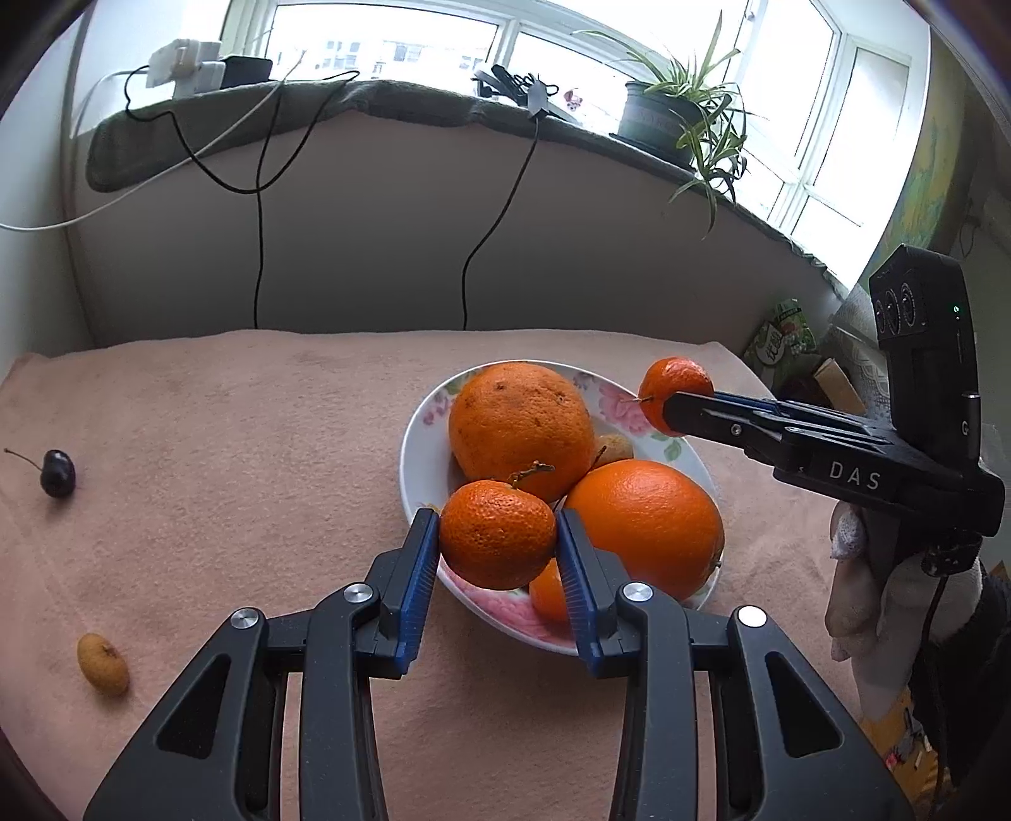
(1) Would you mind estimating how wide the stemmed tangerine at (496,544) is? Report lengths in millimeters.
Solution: Around 33 mm across.
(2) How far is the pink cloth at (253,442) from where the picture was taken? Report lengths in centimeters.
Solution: Approximately 18.5 cm.
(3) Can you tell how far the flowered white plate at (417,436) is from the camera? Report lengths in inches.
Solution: Estimated at 7.2 in.
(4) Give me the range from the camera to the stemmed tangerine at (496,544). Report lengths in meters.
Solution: It's about 0.102 m away.
